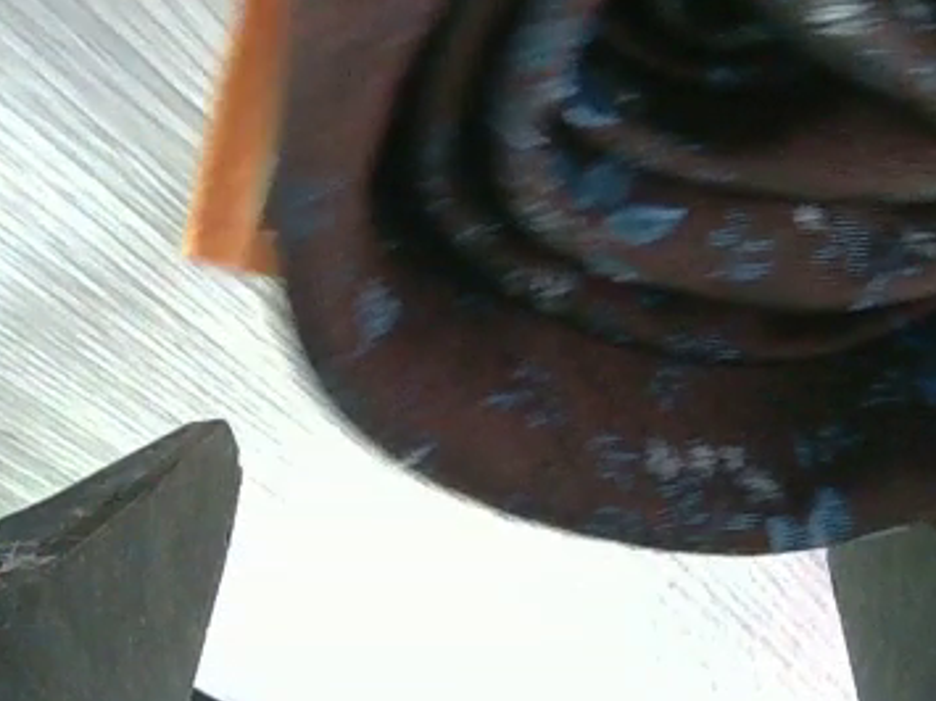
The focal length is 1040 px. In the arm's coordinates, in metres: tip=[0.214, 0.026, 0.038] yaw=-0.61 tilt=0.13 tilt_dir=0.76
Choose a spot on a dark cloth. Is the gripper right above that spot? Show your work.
Dark cloth: at (913, 40)
Spot straight below the gripper: (524, 298)
Offset right in the image ~ 0.027 m
Offset up in the image ~ 0.081 m
Image right, in the arm's axes = (cos(yaw), sin(yaw)) = (cos(-0.61), sin(-0.61)) = (0.820, -0.573)
Image up, in the arm's axes = (-sin(yaw), cos(yaw)) = (0.573, 0.820)
Move = offset right * image right + offset up * image up = 0.027 * (0.820, -0.573) + 0.081 * (0.573, 0.820) = (0.069, 0.051) m
Target = tip + move = (0.214, 0.026) + (0.069, 0.051) = (0.283, 0.077) m
Length of the move = sqrt(0.069**2 + 0.051**2) = 0.086 m
Lined up (within 0.02 m)? 0.086 >= 0.02, so no
